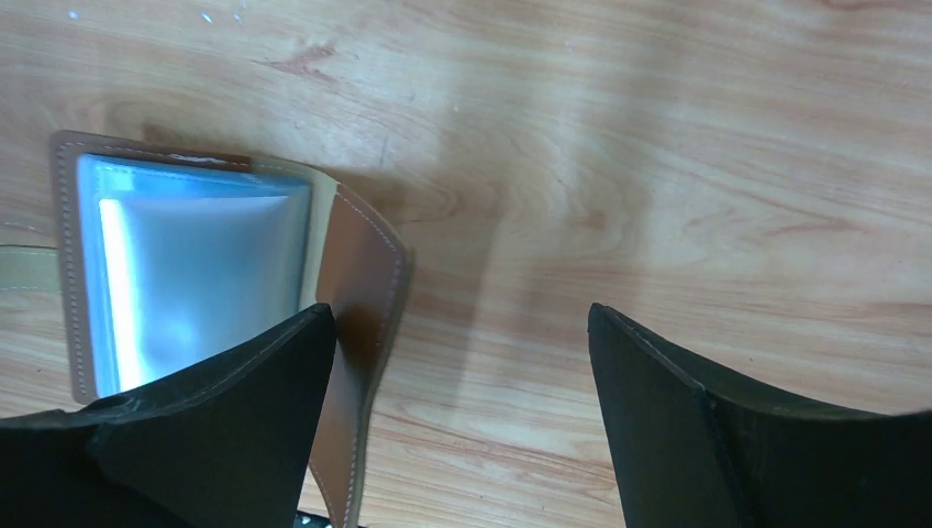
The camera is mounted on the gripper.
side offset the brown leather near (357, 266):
Left 1 in
